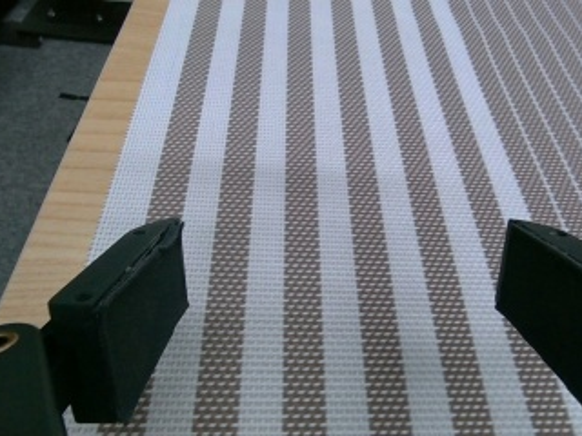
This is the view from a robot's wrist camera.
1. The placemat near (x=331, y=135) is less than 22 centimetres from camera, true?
yes
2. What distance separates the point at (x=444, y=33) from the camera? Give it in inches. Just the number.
7.9
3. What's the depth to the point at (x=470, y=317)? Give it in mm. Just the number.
119
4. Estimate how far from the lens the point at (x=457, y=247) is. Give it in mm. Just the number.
132
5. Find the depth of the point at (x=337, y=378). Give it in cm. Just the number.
10.7
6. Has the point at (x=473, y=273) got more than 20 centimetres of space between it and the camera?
no
